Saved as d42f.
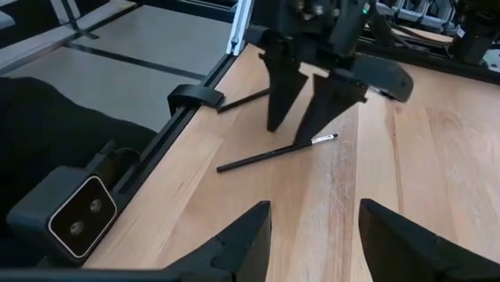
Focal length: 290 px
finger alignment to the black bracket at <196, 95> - Left 12 cm / up 1 cm
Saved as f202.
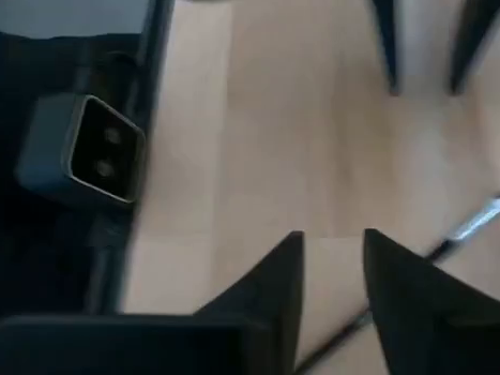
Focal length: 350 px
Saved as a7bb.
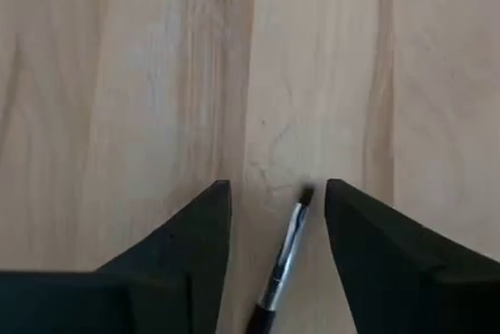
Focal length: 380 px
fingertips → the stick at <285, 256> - 2 cm
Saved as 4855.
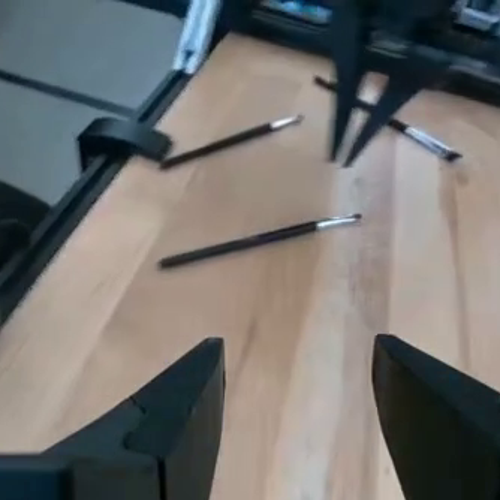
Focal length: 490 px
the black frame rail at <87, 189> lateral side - Left
